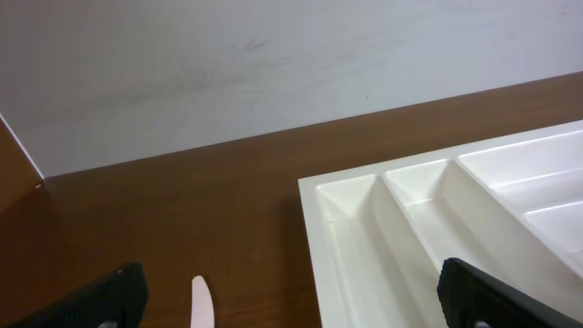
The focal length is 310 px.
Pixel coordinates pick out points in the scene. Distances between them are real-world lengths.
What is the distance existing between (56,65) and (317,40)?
466 mm

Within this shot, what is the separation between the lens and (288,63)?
0.560 m

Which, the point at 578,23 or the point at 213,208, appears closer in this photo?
the point at 213,208

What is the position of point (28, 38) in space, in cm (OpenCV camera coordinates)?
(-45.2, -21.5, 53.4)

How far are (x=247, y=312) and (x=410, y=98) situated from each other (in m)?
0.491

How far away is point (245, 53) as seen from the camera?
55.1 cm

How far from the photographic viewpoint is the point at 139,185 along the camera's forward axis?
1.779 feet

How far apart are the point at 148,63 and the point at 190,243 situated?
35.2 cm

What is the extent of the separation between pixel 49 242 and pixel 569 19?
918 mm

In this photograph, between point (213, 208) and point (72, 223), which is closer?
point (213, 208)

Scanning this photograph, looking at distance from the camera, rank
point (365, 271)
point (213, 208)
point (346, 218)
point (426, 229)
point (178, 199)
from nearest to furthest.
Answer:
point (365, 271), point (426, 229), point (346, 218), point (213, 208), point (178, 199)

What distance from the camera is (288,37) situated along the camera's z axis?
1.771 feet

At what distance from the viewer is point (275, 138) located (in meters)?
0.598

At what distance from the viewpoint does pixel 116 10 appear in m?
0.516

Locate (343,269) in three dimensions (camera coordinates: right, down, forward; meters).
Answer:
(0.051, 0.102, 0.299)

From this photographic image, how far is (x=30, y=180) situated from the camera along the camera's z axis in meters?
0.631

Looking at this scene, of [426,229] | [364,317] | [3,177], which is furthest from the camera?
[3,177]

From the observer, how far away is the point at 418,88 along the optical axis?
23.06 inches

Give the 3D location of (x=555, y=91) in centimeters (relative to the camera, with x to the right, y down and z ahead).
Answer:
(46.2, -12.8, 53.0)

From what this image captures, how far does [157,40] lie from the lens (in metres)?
0.537

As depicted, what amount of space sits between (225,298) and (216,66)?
409 millimetres

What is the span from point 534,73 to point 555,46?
0.053 m

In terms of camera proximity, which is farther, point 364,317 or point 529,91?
point 529,91
